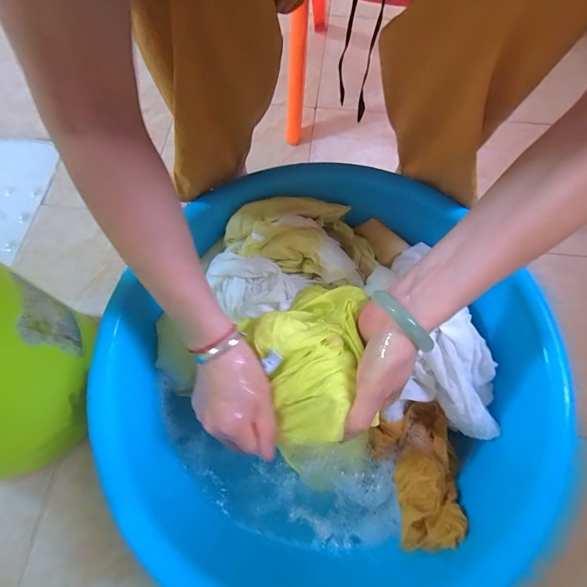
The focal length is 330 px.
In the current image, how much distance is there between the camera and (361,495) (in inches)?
15.24

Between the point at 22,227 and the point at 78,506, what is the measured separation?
19.99 inches

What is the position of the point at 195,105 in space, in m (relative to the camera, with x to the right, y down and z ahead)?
(-0.087, -0.167, 0.293)

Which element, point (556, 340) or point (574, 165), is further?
point (556, 340)

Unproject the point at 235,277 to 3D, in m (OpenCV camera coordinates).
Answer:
(-0.073, -0.020, 0.416)

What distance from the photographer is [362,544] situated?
1.212ft

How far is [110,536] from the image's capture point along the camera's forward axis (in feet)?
1.440

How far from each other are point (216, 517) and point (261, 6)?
1.554 feet

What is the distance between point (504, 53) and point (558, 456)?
0.348m

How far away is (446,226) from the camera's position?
1.408 feet

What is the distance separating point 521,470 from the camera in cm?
33.4

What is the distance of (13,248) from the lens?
24.25 inches

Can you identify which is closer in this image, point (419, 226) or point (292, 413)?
point (292, 413)

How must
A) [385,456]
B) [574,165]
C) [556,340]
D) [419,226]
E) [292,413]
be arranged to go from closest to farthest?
[574,165] < [292,413] < [556,340] < [385,456] < [419,226]

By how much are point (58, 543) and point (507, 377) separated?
23.74 inches

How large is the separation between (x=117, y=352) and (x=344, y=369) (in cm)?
25.6

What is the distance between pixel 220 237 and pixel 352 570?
41.5cm

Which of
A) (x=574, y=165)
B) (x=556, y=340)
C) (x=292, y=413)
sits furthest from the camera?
(x=556, y=340)

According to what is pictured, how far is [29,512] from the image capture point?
1.457ft

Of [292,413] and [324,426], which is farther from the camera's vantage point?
[292,413]

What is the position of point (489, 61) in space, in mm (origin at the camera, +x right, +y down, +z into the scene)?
(128, -151, 215)

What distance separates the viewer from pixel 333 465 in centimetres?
40.1

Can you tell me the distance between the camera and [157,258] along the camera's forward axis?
0.279 meters
